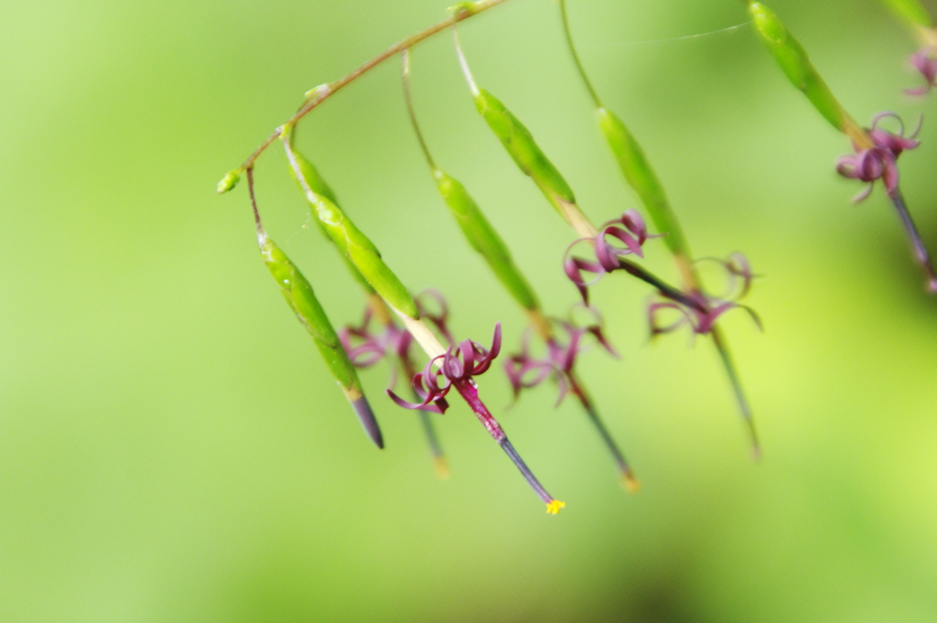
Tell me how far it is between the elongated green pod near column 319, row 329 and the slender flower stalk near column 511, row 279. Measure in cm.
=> 1.0 cm
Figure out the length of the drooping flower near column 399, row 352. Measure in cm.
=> 1.0 cm
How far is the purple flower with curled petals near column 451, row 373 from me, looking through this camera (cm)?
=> 4.8 cm
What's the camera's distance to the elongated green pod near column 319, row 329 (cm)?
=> 4.9 cm
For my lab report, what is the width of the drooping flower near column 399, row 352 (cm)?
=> 0.5 cm
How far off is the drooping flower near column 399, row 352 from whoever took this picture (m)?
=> 0.057 m
